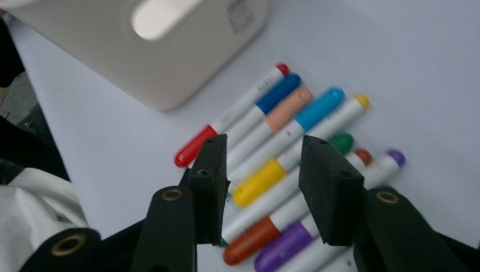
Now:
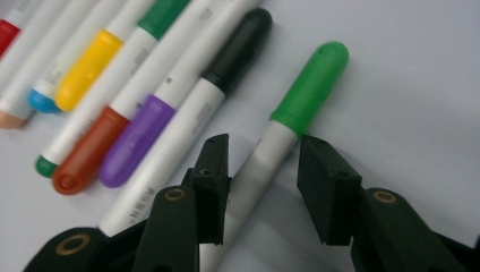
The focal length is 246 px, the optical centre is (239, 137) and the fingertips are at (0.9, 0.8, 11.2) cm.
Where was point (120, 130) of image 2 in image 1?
[273, 238]
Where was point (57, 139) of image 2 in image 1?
[231, 226]
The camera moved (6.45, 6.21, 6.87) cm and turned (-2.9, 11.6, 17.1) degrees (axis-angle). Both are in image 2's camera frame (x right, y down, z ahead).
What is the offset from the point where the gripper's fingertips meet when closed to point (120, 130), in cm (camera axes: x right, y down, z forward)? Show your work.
In image 1: (273, 238)
Lens distortion: small
Without the rotation = (273, 238) rotated by (2.9, -11.6, -17.1) degrees = (249, 216)
Shift in x = 249 - 120 = 129 px
Pixels from centre = 249 - 239 = 10 px
Depth = (focal length * move right - pixels from centre * move ahead) / shift = (246 * 6.45 - 10 * 6.87) / 129 = (1586.7 - 68.7) / 129 = 1518 / 129 = 11.8 cm
Right of the camera = (x - centre x) * depth / focal length = (120 - 239) * 11.8 / 246 = -5.7 cm
Down from the camera = (y - centre y) * depth / focal length = (130 - 137) * 11.8 / 246 = -0.3 cm
Offset = (right, down, depth) - fingertips = (-5.7, -0.3, 11.8) - (0.9, 0.8, 11.2) = (-6.6, -1.1, 0.6) cm
Is that point where the fingertips would close? no
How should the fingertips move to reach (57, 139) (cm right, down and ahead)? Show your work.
In image 1: (231, 226)
Lens distortion: small
Without the rotation = (231, 226) rotated by (2.9, -11.6, -17.1) degrees = (207, 219)
Shift in x = 207 - 57 = 150 px
Pixels from centre = 207 - 239 = -32 px
Depth = (focal length * move right - pixels from centre * move ahead) / shift = (246 * 6.45 - (-32) * 6.87) / 150 = (1586.7 - (-219.84)) / 150 = 1806.54 / 150 = 12.0 cm
Right of the camera = (x - centre x) * depth / focal length = (57 - 239) * 12.0 / 246 = -8.9 cm
Down from the camera = (y - centre y) * depth / focal length = (139 - 137) * 12.0 / 246 = 0.1 cm
Offset = (right, down, depth) - fingertips = (-8.9, 0.1, 12.0) - (0.9, 0.8, 11.2) = (-9.8, -0.7, 0.8) cm
Is that point where the fingertips would close? no
